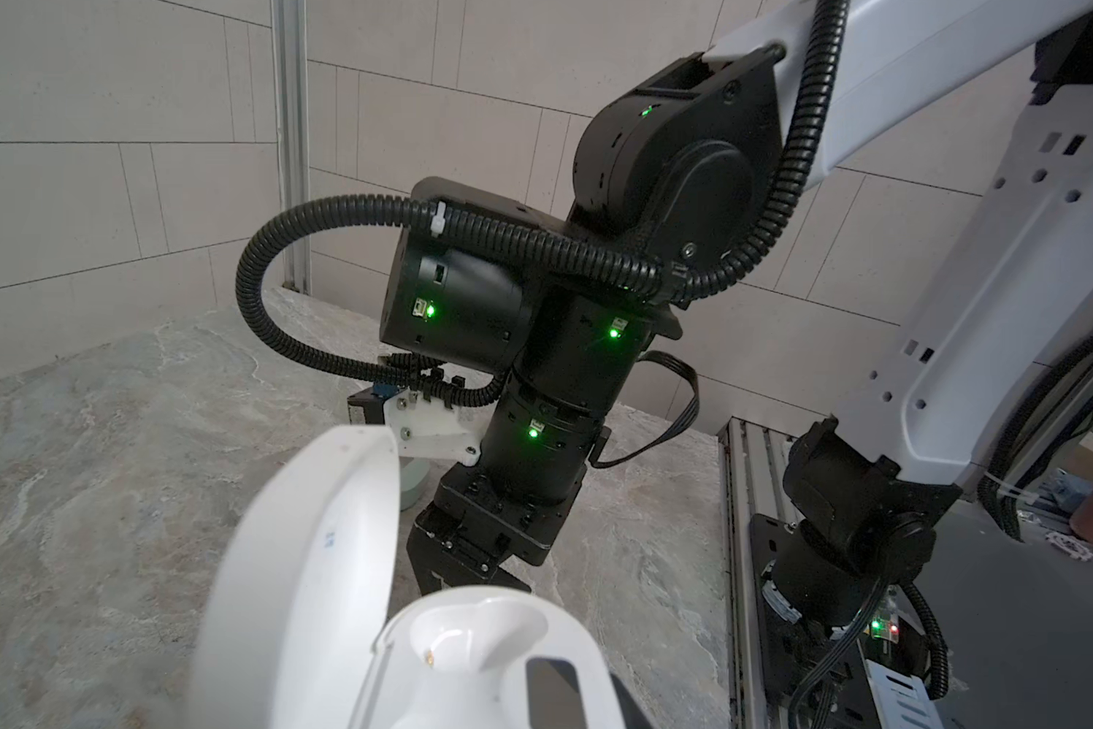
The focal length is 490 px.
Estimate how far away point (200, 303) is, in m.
0.714
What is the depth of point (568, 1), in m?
0.558
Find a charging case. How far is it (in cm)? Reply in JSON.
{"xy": [312, 725], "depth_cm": 6.5}
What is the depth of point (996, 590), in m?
0.474
